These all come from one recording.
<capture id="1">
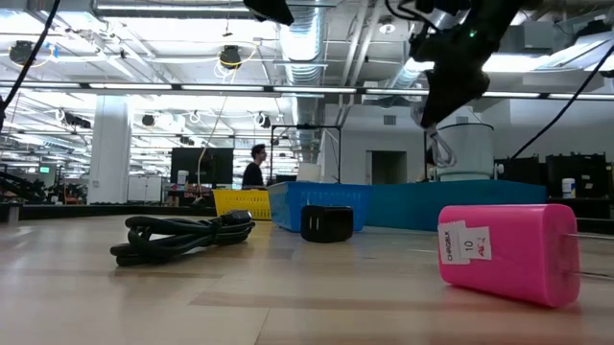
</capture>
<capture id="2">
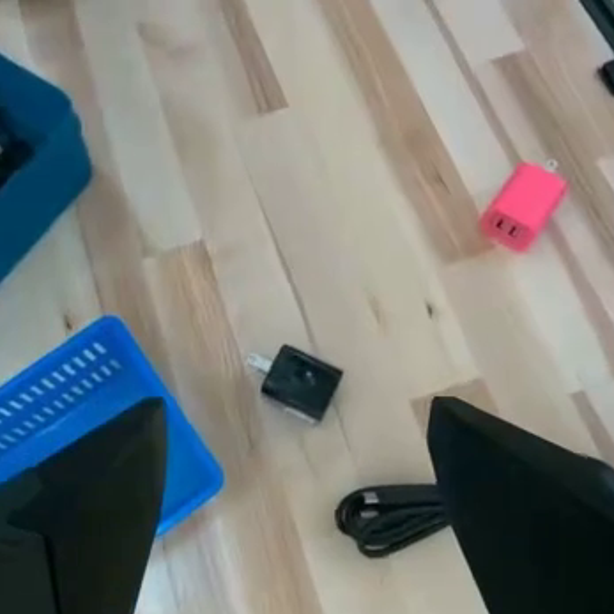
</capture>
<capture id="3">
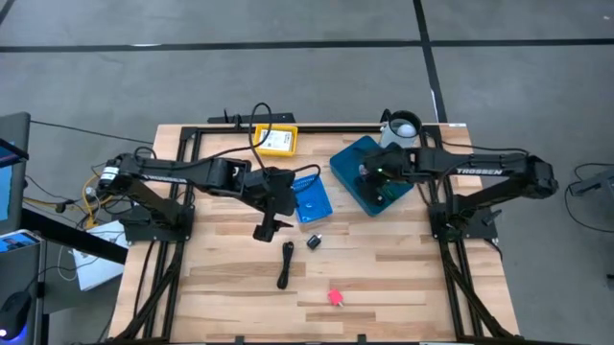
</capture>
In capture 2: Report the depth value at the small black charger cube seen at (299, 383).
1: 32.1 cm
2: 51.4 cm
1
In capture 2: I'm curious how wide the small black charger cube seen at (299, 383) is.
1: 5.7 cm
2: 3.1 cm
2
